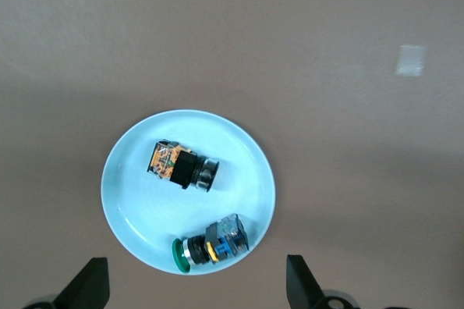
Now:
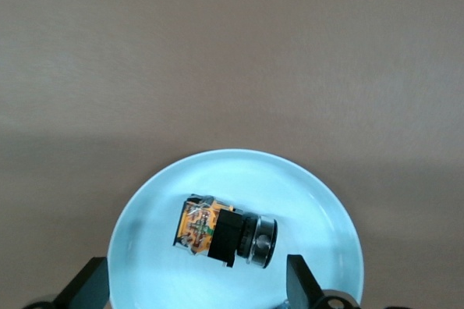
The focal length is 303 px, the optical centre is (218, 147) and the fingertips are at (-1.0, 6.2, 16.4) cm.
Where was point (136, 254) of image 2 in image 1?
[121, 177]
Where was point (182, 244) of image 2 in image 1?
[153, 171]
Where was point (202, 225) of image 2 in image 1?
[167, 159]
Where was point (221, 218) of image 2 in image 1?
[180, 156]
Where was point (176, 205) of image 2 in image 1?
[151, 145]
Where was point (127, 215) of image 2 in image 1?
[116, 150]
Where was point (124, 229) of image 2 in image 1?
[114, 159]
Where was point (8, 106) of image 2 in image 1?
[32, 64]
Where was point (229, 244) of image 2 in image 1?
[184, 174]
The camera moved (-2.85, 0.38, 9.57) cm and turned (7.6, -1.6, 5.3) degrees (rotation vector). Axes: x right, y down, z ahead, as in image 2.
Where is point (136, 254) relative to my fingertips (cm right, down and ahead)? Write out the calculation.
In image 1: (121, 177)
Lens distortion: small
With the camera's turn undone = (121, 177) rotated by (-7.6, 1.6, -5.3) degrees = (133, 227)
Parallax in y = 227 - 254 = -27 px
Pixels from centre = 227 - 147 = 80 px
Depth = (focal length · move down - pixels from centre · move ahead) / parallax = (303 · 0.38 - 80 · 9.57) / (-27) = (115.14 - 765.6) / (-27) = -650.46 / (-27) = 24.1 cm
Right of the camera = (x - centre x) · depth / focal length = (136 - 218) · 24.1 / 303 = -6.5 cm
Down from the camera = (y - centre y) · depth / focal length = (254 - 147) · 24.1 / 303 = 8.5 cm
From the fingertips = (right, down, depth) - fingertips = (-6.5, 8.5, 24.1) - (-1.0, 6.2, 16.4) = (-5.5, 2.3, 7.7) cm
Would closing now pinch that exact spot? no
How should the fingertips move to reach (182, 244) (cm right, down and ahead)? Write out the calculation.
In image 1: (153, 171)
Lens distortion: small
With the camera's turn undone = (153, 171) rotated by (-7.6, 1.6, -5.3) degrees = (165, 217)
Parallax in y = 217 - 244 = -27 px
Pixels from centre = 217 - 147 = 70 px
Depth = (focal length · move down - pixels from centre · move ahead) / parallax = (303 · 0.38 - 70 · 9.57) / (-27) = (115.14 - 669.9) / (-27) = -554.76 / (-27) = 20.5 cm
Right of the camera = (x - centre x) · depth / focal length = (182 - 218) · 20.5 / 303 = -2.4 cm
Down from the camera = (y - centre y) · depth / focal length = (244 - 147) · 20.5 / 303 = 6.6 cm
From the fingertips = (right, down, depth) - fingertips = (-2.4, 6.6, 20.5) - (-1.0, 6.2, 16.4) = (-1.4, 0.4, 4.1) cm
Would closing now pinch that exact spot? no
